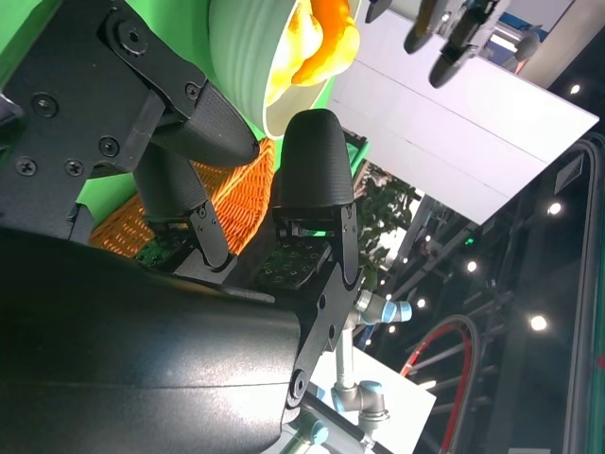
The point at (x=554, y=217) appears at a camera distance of four hundred thirty-eight centimetres.
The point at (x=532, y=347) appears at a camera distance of three hundred fifty-nine centimetres.
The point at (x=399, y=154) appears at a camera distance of two hundred eighty-five centimetres.
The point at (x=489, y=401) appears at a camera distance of three hundred eighty-four centimetres.
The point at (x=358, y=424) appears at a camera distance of one hundred seventy-five centimetres.
